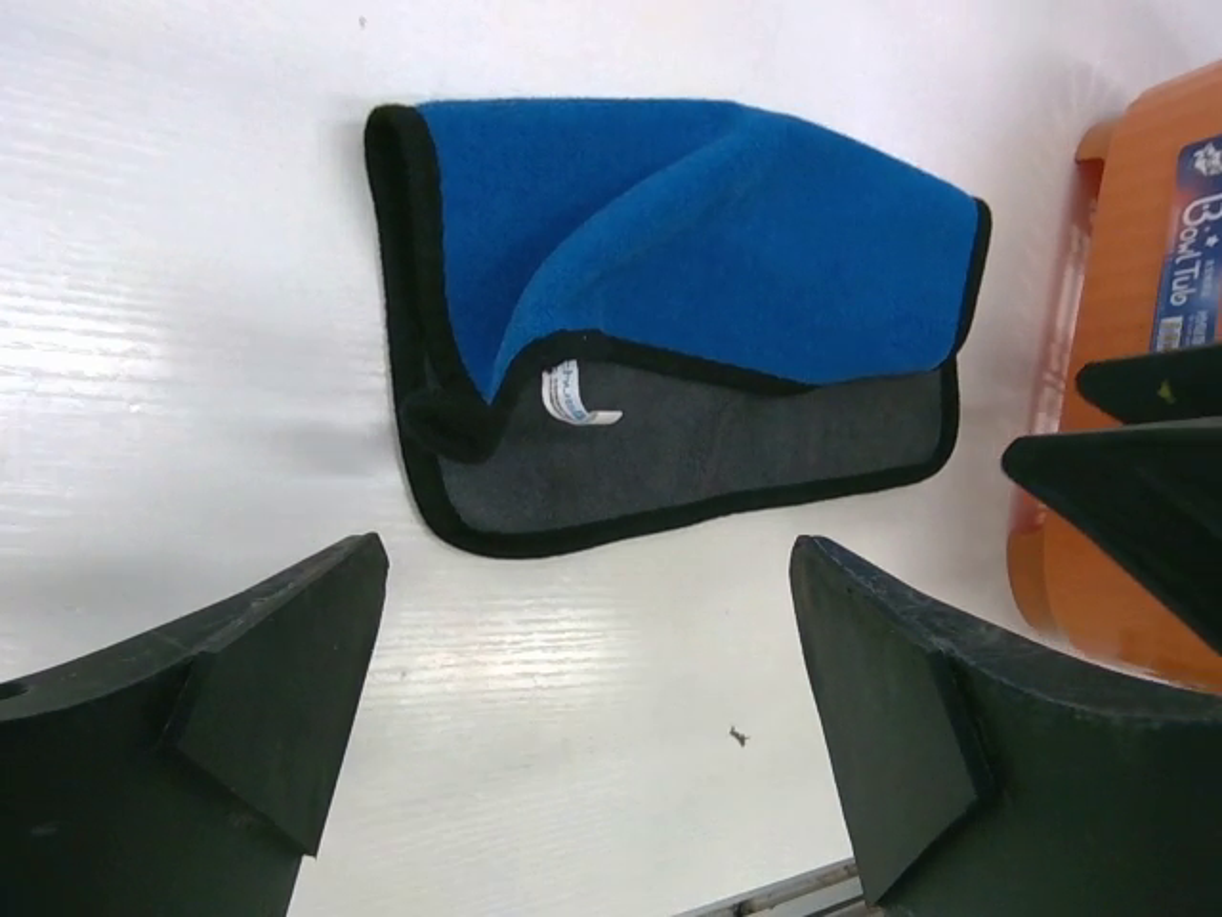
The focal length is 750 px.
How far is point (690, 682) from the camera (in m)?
0.305
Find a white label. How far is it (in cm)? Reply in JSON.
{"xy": [562, 386], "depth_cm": 23.8}
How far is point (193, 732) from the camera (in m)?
0.082
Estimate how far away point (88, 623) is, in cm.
19.7
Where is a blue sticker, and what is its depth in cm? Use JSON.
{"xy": [1186, 316], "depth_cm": 36.7}
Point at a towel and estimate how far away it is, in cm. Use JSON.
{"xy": [673, 314], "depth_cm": 28.1}
